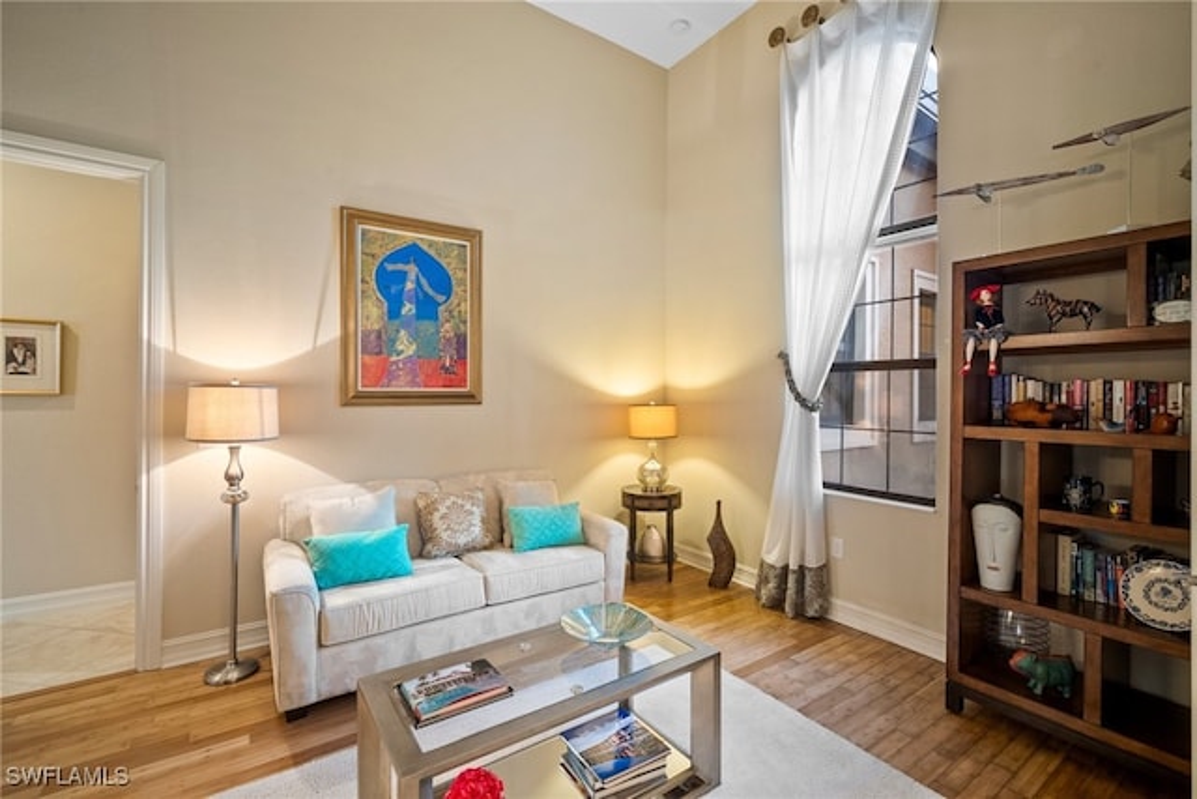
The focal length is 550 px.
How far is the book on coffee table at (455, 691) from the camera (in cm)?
168.8
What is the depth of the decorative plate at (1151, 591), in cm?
188.1
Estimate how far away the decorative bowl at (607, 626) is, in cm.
207.2
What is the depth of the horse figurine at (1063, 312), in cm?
224.8
